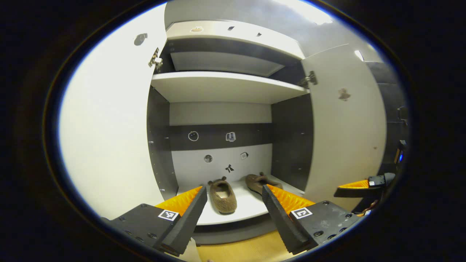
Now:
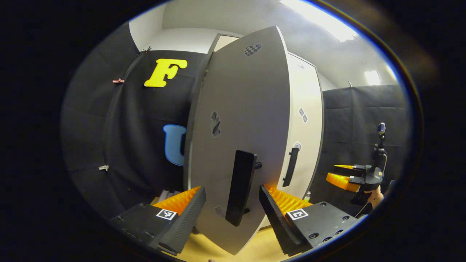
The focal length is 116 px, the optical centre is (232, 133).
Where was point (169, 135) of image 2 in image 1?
hidden
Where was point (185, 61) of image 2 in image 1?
hidden
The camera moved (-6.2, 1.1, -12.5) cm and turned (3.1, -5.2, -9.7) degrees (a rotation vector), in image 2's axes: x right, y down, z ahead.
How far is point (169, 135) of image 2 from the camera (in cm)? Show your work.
Match in image 1: hidden, so can't triangulate
Depth by eye ≈ 73.4 cm
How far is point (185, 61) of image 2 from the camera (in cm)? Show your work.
Match in image 1: hidden, so can't triangulate
Depth by eye ≈ 71.2 cm
